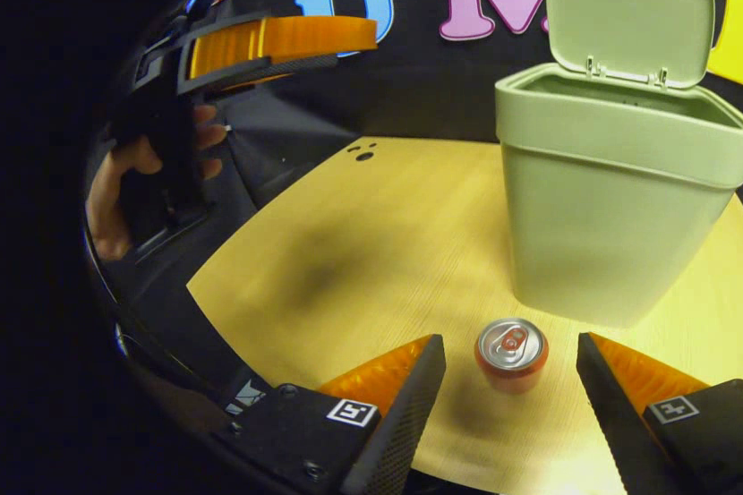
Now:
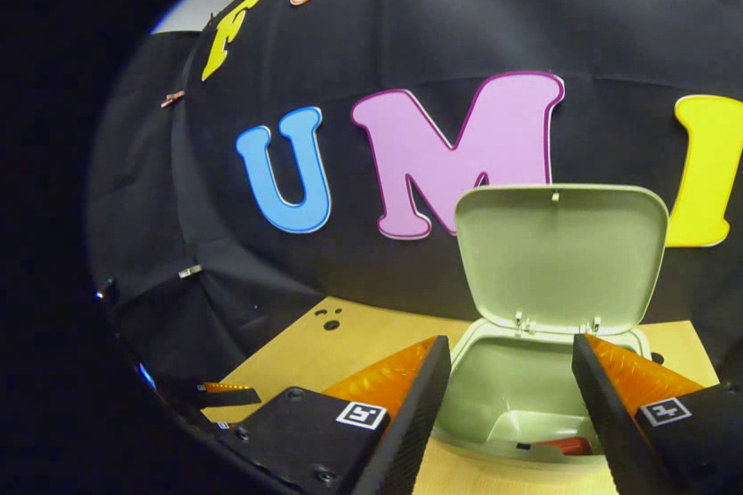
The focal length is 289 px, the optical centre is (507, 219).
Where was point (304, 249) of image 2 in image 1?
[352, 75]
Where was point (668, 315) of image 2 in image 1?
hidden
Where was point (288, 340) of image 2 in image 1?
[315, 182]
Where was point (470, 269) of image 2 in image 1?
[550, 15]
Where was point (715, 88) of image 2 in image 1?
out of view
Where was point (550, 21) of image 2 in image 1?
out of view
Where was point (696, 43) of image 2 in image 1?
out of view
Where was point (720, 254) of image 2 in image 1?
out of view
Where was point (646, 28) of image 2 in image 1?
out of view
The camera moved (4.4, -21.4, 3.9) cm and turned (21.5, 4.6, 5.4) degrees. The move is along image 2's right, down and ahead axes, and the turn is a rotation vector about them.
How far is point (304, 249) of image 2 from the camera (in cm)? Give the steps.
Same point in image 1: (352, 75)
Lens distortion: too large to triangulate
Estimated depth: about 60.3 cm
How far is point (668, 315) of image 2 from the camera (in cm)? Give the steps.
Same point in image 1: hidden, so can't triangulate
Estimated depth: about 55.0 cm
